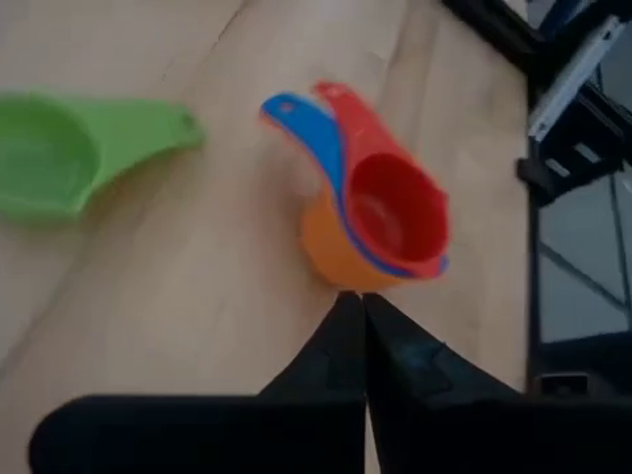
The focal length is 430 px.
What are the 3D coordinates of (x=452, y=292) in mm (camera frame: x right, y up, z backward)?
(109, -45, -338)

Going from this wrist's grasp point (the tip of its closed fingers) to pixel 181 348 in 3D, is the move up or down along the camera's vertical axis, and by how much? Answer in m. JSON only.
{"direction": "down", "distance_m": 0.038}

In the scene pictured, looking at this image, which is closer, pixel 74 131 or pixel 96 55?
pixel 74 131

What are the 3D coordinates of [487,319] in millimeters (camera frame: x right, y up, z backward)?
(143, -68, -348)

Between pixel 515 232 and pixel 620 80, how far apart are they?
3746 millimetres

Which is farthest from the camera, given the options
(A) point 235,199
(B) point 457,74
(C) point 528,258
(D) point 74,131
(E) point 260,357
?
(B) point 457,74

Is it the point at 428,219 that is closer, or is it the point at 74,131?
the point at 74,131

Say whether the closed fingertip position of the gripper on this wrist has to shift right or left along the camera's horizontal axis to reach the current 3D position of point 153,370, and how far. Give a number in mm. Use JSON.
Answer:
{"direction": "left", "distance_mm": 95}

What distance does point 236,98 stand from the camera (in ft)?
0.986

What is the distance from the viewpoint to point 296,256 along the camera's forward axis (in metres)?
0.279

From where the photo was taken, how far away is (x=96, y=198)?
23.1cm

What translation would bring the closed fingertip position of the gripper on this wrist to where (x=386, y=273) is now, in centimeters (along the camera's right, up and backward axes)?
(2.6, 0.0, -12.8)

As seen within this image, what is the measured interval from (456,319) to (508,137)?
249mm

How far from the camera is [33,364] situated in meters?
0.192

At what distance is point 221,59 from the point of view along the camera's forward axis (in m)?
0.307

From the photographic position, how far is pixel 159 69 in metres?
0.279

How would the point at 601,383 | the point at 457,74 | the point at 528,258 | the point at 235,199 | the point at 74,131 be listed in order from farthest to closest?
1. the point at 457,74
2. the point at 528,258
3. the point at 601,383
4. the point at 235,199
5. the point at 74,131

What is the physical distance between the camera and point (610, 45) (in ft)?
1.571

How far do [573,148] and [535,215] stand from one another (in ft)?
0.819

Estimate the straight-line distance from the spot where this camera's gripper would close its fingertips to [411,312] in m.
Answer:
0.212

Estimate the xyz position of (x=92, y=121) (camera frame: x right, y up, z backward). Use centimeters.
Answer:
(-11.2, 5.8, -21.6)

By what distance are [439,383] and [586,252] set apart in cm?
251.6

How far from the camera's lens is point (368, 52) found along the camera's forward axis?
396 mm

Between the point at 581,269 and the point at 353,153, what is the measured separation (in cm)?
224.7

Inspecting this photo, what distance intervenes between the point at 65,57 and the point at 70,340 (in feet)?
0.535

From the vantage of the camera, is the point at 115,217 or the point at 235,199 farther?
the point at 235,199

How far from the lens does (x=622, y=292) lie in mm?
2191
